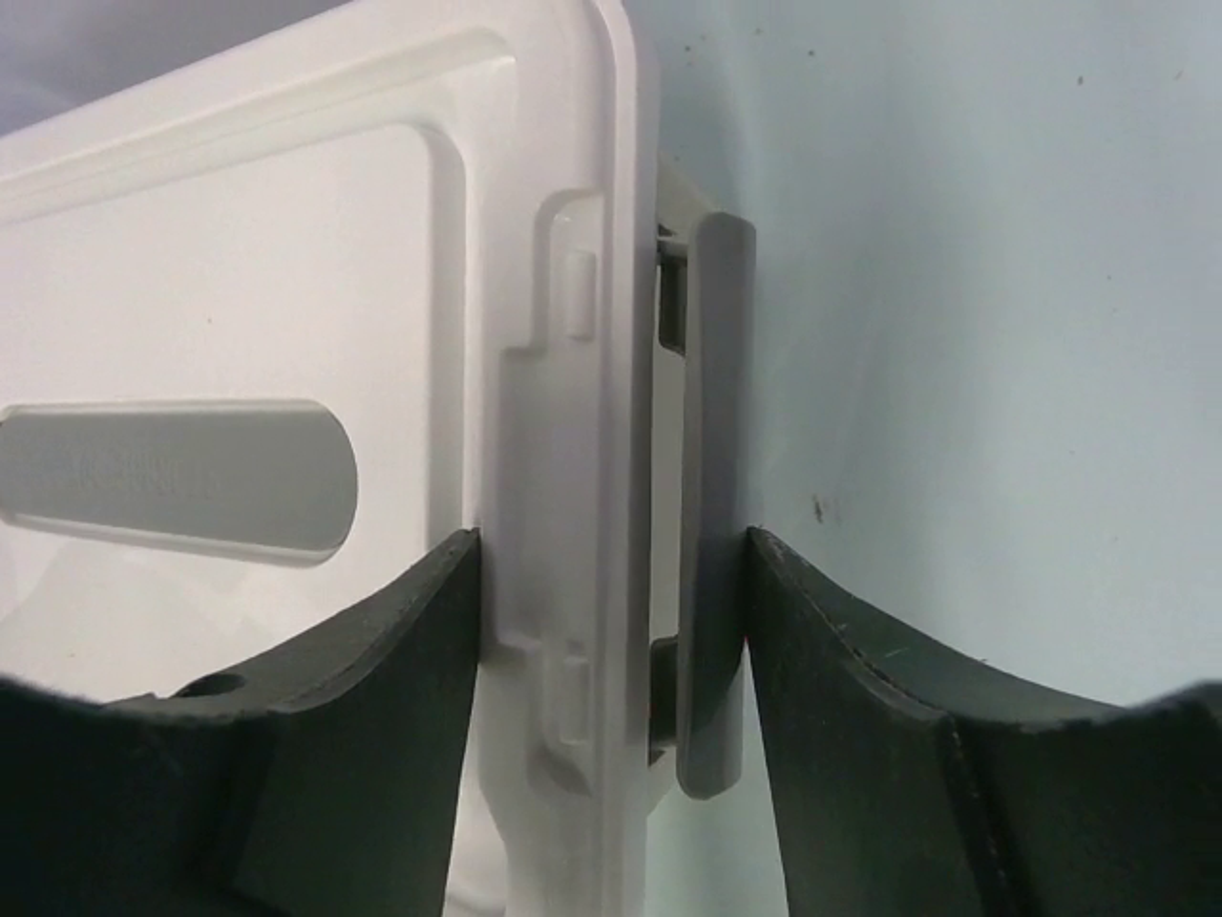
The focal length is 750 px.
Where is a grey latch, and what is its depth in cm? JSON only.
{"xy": [707, 281], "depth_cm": 13.4}
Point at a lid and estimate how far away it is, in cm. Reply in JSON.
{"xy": [371, 220], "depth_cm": 16.5}
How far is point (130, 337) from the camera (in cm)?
21.0
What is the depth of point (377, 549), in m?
0.164
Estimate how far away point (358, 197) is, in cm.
16.7
